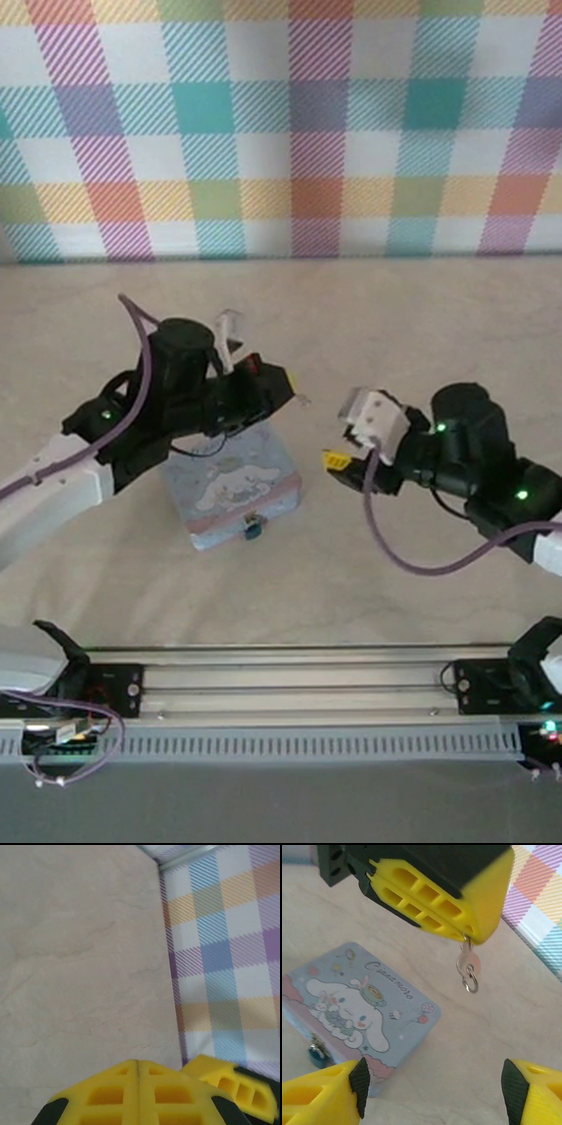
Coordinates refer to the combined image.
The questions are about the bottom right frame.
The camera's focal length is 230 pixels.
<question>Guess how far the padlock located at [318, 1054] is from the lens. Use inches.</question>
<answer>Around 10.7 inches</answer>
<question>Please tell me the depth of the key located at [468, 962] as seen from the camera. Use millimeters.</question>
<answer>Around 114 millimeters</answer>
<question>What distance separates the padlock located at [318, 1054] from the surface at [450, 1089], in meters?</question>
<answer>Around 0.179 meters</answer>
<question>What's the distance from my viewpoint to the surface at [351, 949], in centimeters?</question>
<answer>Around 33.1 centimeters</answer>
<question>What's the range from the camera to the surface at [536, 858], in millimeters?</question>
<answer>Around 564 millimeters</answer>
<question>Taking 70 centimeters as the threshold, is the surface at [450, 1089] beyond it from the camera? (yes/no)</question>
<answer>No</answer>
